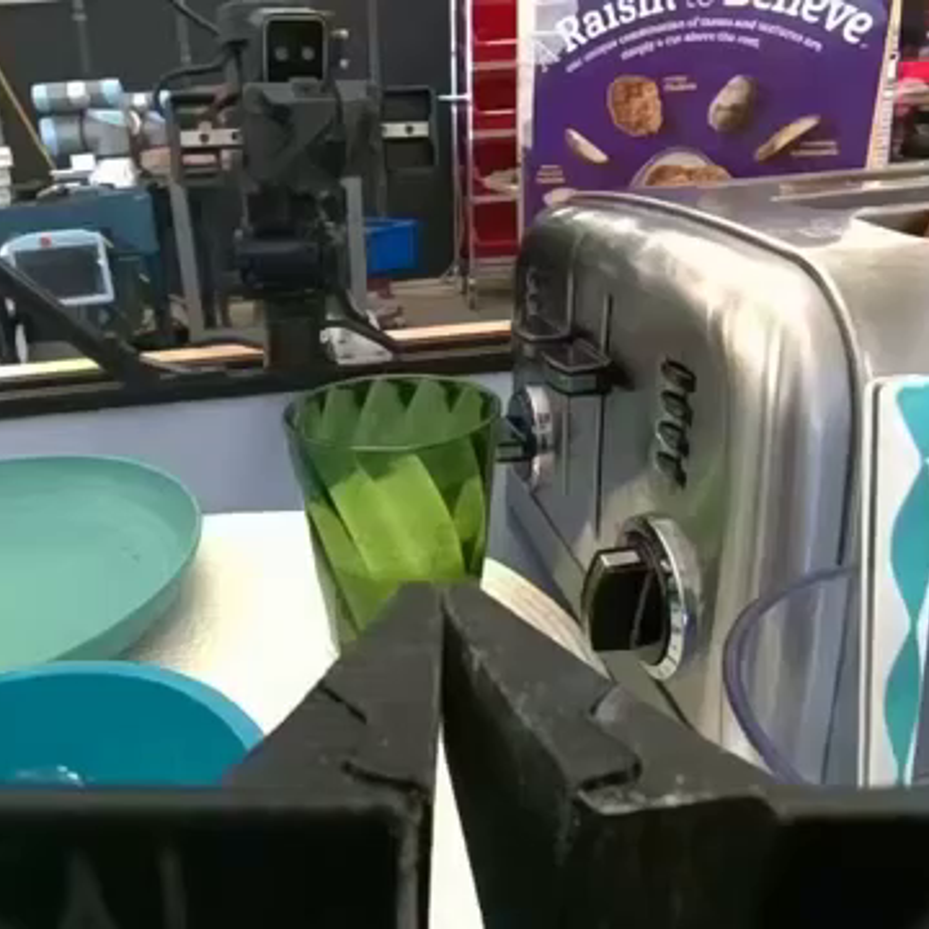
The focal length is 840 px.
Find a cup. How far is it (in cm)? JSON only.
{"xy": [383, 550], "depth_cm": 32.3}
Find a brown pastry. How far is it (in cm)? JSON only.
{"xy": [636, 94], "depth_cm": 47.7}
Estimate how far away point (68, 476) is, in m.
0.503
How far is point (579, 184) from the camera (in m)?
0.505
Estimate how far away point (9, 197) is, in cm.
277.4
